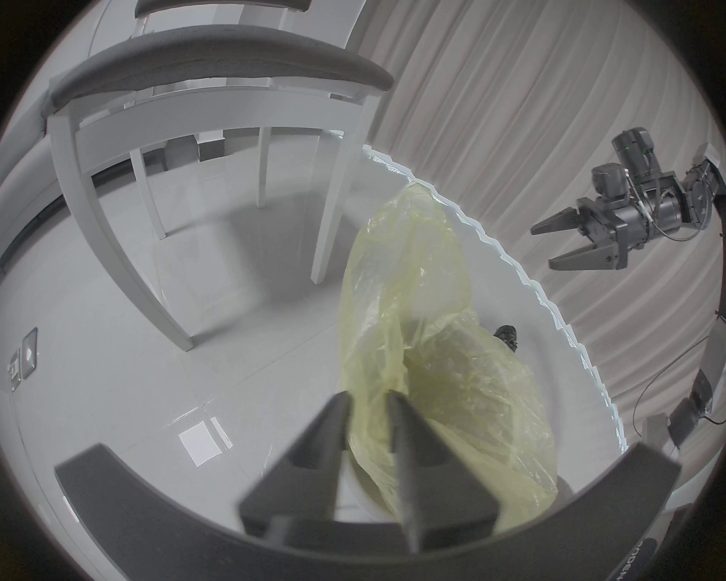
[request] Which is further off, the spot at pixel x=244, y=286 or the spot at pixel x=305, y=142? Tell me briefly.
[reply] I'd go with the spot at pixel x=305, y=142.
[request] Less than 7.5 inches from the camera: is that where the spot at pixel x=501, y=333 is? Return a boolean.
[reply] false
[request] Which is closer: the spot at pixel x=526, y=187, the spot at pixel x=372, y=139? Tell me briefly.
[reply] It looks like the spot at pixel x=526, y=187 is nearer.
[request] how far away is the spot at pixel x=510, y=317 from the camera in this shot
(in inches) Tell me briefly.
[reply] Around 28.4 inches.
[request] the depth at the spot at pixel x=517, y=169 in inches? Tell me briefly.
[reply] It's about 33.0 inches away.
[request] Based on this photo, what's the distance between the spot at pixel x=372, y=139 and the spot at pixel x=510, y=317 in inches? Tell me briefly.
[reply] Around 63.2 inches.
